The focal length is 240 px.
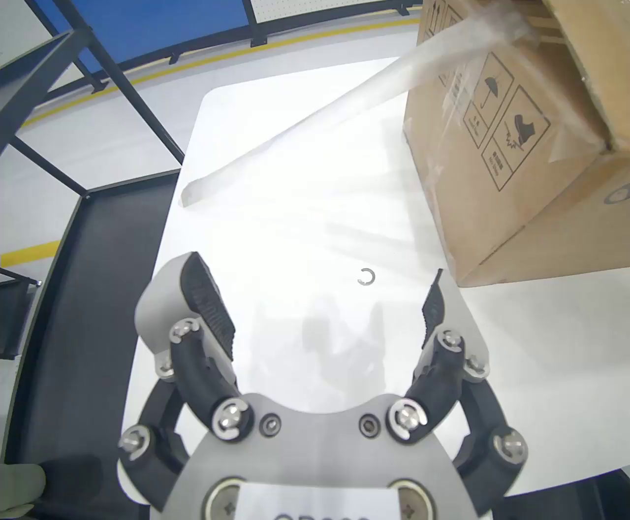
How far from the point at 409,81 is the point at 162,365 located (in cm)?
21.8

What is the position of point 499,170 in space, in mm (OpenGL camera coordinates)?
(110, 55, -140)

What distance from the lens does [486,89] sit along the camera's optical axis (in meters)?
0.140

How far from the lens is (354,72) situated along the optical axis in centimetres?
39.1

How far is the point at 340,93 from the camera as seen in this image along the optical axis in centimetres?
37.2

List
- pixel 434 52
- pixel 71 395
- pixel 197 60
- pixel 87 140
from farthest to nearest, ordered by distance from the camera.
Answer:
pixel 197 60, pixel 87 140, pixel 71 395, pixel 434 52

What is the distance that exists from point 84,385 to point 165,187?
49.7 cm

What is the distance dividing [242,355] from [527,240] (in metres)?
0.241

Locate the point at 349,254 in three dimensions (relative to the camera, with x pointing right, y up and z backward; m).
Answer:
(0.030, 0.006, -0.251)

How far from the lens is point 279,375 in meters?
0.209

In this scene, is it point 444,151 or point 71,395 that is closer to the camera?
point 444,151

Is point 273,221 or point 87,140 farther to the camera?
point 87,140

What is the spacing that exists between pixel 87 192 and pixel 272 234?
0.783 metres

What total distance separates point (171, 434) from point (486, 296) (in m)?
0.243

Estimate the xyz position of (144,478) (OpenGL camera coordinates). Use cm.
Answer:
(-4.5, -5.6, -5.5)

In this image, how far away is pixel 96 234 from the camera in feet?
1.969

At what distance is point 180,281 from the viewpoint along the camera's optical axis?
0.085 metres

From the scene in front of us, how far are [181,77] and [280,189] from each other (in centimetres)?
222.1

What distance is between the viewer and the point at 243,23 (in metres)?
1.727

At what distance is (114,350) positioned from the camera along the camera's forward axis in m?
0.443

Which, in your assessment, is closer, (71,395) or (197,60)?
(71,395)

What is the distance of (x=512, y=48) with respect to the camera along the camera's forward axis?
113 mm

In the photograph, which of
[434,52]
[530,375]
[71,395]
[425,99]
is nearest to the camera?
[434,52]
